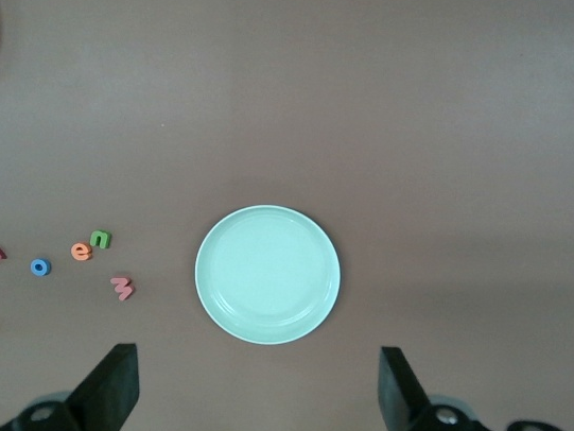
Along the camera's viewing axis, the spot at 6,355 is 633 mm out.
Given the spot at 469,152 and the spot at 35,378, the farther one from the lens is the spot at 35,378.
The photo places the empty green plate seen at 268,274 at a depth of 582 mm.
The distance from the camera to the spot at 527,212 comes out to 550 mm.
